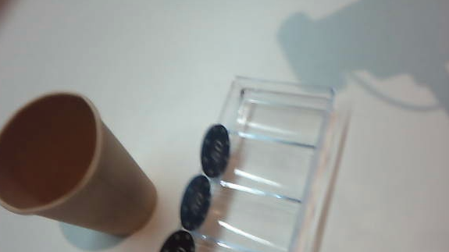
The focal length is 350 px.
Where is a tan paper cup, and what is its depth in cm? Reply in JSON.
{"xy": [60, 168], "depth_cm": 23.4}
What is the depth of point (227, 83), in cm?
30.2
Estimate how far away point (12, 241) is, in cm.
29.4
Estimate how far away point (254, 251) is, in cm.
23.8
